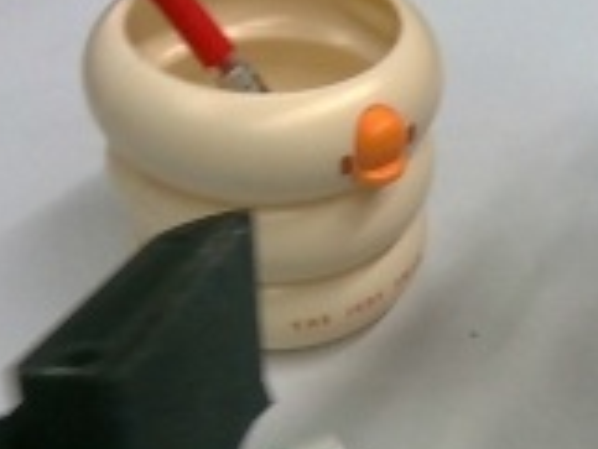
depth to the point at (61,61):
15.9 inches
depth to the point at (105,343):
3.0 inches
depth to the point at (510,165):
13.5 inches
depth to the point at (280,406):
10.3 inches
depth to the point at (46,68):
15.8 inches
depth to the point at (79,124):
14.6 inches
